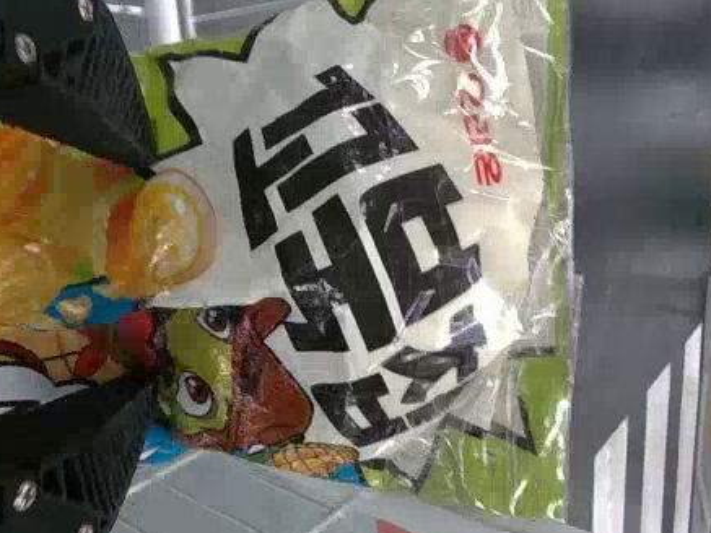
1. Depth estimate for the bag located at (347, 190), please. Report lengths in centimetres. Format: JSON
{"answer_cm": 16.1}
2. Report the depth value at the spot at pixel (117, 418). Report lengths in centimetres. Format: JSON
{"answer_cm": 15.6}
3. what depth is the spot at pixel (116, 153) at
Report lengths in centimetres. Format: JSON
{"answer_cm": 15.8}
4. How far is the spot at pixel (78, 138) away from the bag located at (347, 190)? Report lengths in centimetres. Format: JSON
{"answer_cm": 6.2}
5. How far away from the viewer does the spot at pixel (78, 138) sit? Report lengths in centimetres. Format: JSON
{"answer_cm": 14.6}
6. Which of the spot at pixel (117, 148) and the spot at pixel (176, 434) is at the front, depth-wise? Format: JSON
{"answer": "spot at pixel (117, 148)"}
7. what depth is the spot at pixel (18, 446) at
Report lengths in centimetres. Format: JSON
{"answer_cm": 13.4}
